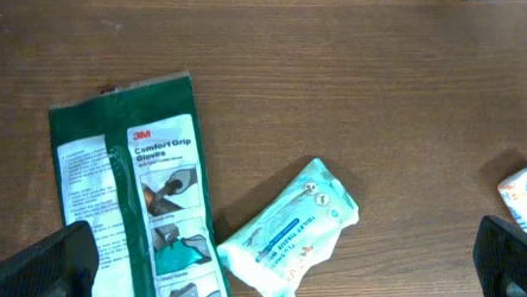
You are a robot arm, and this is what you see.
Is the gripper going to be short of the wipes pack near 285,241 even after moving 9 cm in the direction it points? yes
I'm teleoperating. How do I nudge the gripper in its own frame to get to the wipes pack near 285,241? left: 0.2 cm, down: 16.9 cm, forward: 16.6 cm
